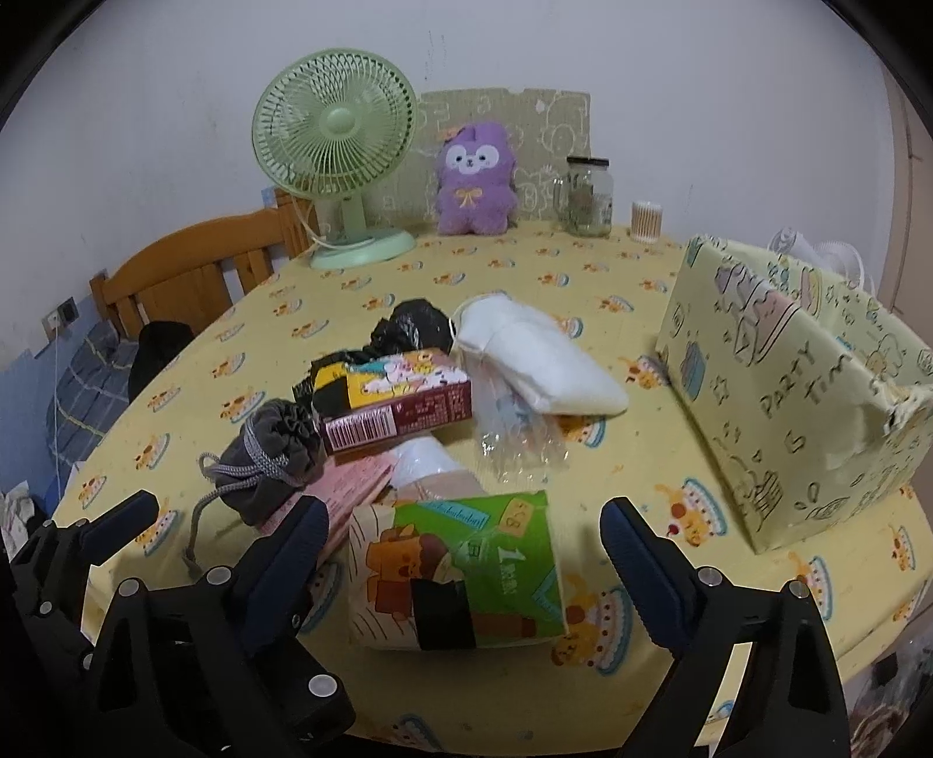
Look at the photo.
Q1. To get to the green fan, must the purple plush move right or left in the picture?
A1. left

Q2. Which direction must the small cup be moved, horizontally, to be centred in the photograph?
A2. left

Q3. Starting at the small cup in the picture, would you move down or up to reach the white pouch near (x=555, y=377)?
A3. down

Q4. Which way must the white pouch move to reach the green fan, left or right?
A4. left

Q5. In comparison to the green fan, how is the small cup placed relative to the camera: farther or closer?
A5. farther

